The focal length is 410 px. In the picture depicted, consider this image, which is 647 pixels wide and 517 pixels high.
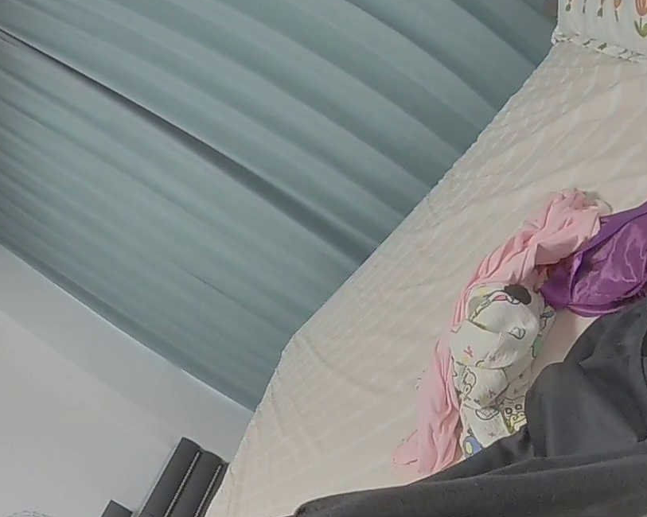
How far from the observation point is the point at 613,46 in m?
0.66

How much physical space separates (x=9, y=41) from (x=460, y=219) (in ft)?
7.85

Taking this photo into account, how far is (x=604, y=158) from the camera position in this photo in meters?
0.56

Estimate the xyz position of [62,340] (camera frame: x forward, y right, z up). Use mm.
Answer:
(2575, -1871, -558)

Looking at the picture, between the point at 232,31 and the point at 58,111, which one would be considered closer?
the point at 232,31

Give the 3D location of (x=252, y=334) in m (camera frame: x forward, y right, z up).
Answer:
(2.539, -0.444, -0.476)

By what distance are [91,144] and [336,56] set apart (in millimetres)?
1388

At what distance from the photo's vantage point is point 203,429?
274.4 centimetres

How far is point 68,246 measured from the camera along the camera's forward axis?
2523mm

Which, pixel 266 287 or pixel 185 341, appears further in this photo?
pixel 185 341

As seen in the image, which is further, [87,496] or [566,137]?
[87,496]

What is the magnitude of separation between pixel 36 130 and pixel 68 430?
205.7 centimetres

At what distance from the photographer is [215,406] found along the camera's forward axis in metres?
2.90

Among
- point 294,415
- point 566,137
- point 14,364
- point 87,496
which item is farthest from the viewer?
point 14,364

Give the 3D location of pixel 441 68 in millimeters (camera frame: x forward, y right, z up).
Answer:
(1453, 437, 700)

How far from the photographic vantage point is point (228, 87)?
5.509 ft

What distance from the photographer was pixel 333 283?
2.13 meters

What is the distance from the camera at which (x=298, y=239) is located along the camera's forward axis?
6.654 feet

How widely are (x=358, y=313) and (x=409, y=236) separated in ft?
0.93

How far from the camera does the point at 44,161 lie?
2.15m

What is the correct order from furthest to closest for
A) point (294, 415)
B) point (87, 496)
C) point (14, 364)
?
point (14, 364), point (87, 496), point (294, 415)

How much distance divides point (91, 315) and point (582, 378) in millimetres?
3205

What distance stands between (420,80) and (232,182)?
0.96m
